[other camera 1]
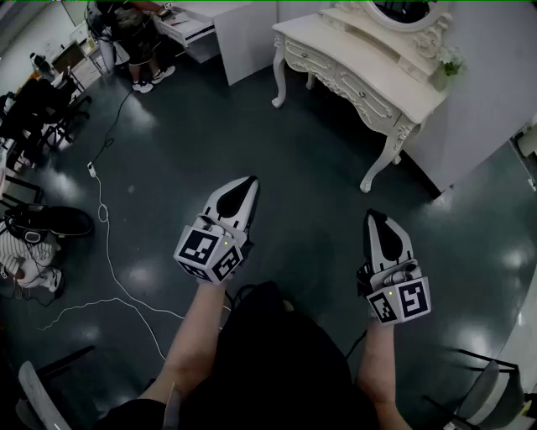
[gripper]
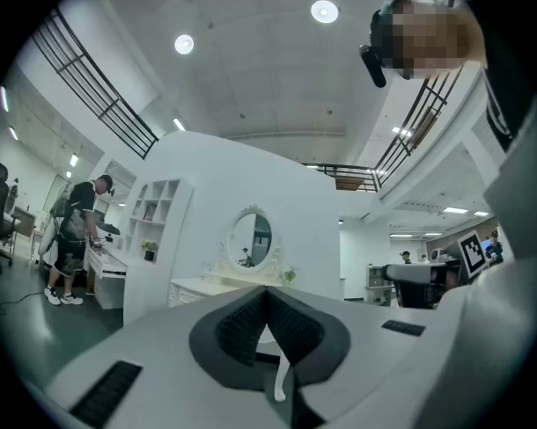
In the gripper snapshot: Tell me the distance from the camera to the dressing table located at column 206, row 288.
92 centimeters
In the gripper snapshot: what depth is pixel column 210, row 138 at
221 centimeters
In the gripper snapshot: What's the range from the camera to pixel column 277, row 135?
486 centimeters
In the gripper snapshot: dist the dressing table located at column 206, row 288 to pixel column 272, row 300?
110 centimeters
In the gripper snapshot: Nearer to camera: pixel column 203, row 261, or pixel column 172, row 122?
Pixel column 203, row 261
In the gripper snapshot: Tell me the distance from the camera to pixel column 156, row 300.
108 centimeters
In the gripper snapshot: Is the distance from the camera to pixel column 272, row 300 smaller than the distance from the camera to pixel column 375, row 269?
Yes
